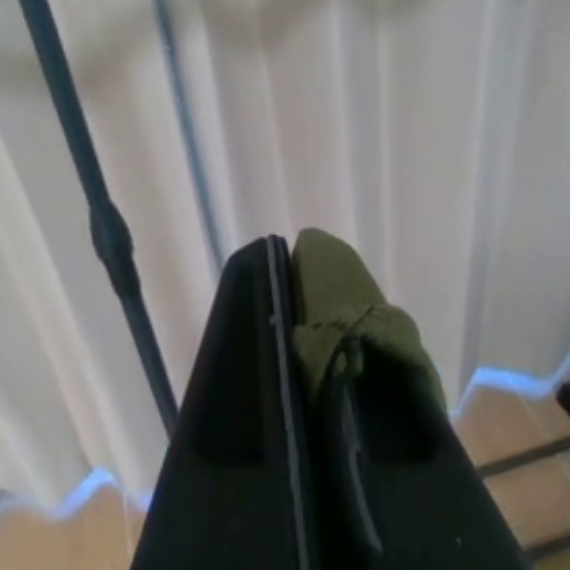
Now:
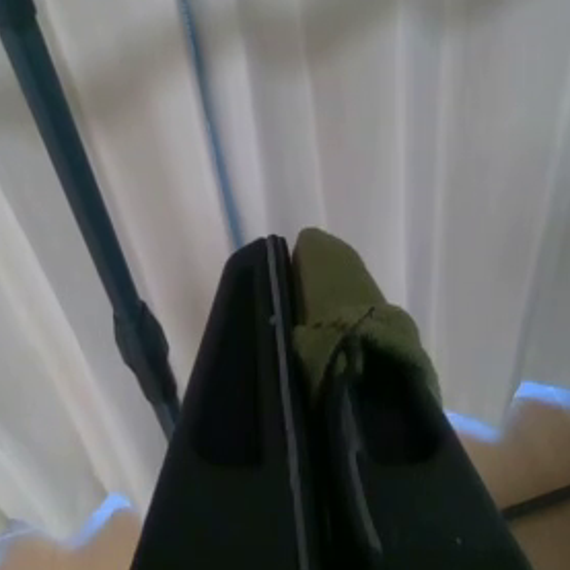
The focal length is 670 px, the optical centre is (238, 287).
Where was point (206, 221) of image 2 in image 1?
[178, 184]
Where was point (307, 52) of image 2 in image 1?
[260, 39]
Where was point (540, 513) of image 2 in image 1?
[491, 482]
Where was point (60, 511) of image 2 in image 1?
[47, 477]
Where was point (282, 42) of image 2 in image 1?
[239, 29]
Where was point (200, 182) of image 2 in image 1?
[171, 147]
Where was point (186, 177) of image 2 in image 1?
[159, 143]
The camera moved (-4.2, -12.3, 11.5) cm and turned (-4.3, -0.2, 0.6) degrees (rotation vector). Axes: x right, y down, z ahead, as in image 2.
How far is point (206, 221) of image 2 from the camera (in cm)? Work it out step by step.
Match in image 1: (178, 184)
Lens distortion: small
Corrected for the turn = (178, 184) rotated by (4.3, 0.2, -0.6) degrees = (178, 133)
Disparity in y = 133 - 221 = -88 px
Pixels from centre = 133 - 287 = -154 px
Depth = (focal length * move down - pixels from centre * move ahead) / disparity = (670 * (-12.3) - (-154) * 11.5) / (-88) = (-8241 - (-1771)) / (-88) = -6470 / (-88) = 73.5 cm
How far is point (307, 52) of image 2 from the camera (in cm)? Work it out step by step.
Match in image 1: (260, 39)
Lens distortion: small
Corrected for the turn = (260, 39) rotated by (4.3, 0.2, -0.6) degrees = (260, -20)
Disparity in y = -20 - 52 = -72 px
Pixels from centre = -20 - 287 = -307 px
Depth = (focal length * move down - pixels from centre * move ahead) / disparity = (670 * (-12.3) - (-307) * 11.5) / (-72) = (-8241 - (-3530.5)) / (-72) = -4710.5 / (-72) = 65.4 cm
